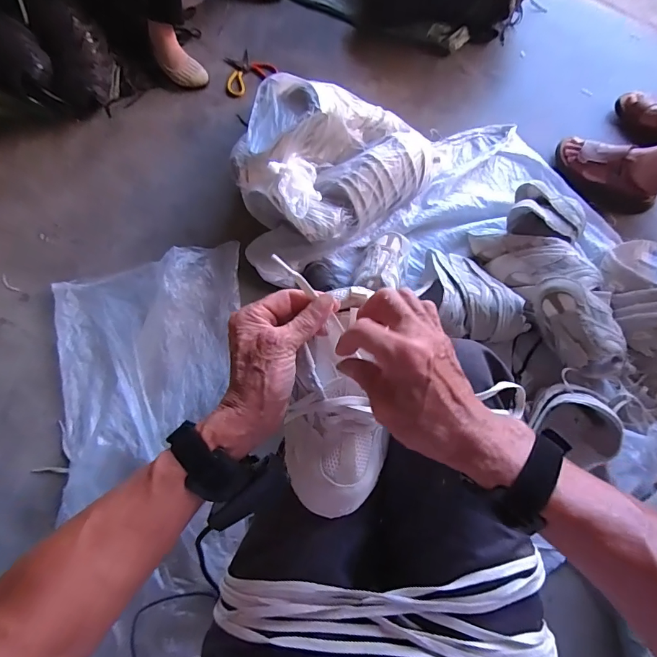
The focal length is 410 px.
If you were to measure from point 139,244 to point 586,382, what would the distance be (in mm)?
1138

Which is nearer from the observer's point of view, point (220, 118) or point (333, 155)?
point (333, 155)

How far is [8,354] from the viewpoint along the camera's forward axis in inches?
38.91

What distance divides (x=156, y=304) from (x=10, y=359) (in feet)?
1.330

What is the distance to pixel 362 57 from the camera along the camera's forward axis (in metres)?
1.277

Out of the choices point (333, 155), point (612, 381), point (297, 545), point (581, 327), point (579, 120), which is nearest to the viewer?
point (297, 545)

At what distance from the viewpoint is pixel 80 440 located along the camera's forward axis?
861mm

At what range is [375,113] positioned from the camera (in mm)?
985

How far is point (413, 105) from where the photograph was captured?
1.200 m

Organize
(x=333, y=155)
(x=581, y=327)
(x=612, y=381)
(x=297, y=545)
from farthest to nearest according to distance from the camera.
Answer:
1. (x=333, y=155)
2. (x=612, y=381)
3. (x=581, y=327)
4. (x=297, y=545)

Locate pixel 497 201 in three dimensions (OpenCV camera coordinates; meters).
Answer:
(0.440, -0.332, 1.056)

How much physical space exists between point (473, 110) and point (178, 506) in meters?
1.297

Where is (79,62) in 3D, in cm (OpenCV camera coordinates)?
(-66.1, -70.4, 107.5)

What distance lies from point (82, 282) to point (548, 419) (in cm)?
112.1

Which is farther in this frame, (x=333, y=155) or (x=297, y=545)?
(x=333, y=155)

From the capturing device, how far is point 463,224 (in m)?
1.013

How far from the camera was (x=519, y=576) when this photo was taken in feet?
1.181

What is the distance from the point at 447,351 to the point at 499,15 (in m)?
1.346

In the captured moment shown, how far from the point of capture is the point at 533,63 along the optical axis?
1229mm

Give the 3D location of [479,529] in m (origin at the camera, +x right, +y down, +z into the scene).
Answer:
(0.135, 0.179, 0.362)

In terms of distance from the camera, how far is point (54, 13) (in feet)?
3.219

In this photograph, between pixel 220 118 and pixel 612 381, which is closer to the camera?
pixel 612 381

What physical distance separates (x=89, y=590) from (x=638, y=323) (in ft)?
3.397
